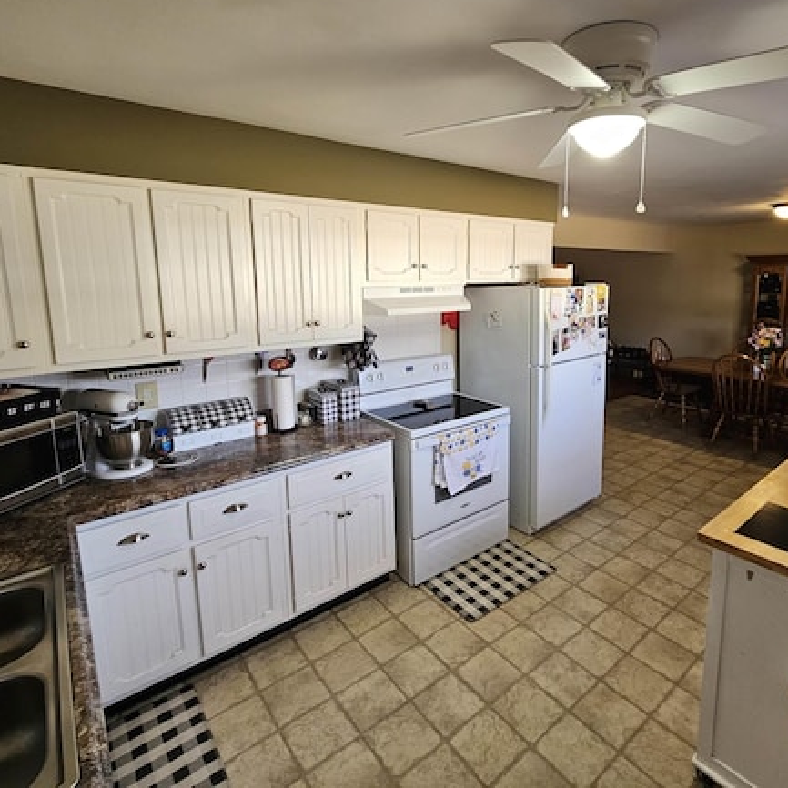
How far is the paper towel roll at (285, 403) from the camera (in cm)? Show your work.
Edges: (281, 373), (286, 432)
Actual size ~ 31.4 cm
Size in the image = sqrt((286 - 281)**2 + (432 - 373)**2) = 59 px
Focal length ~ 490 px
Distance = focal length * actual size / size in the image = 490 * 31.4 / 59 = 260.8 cm
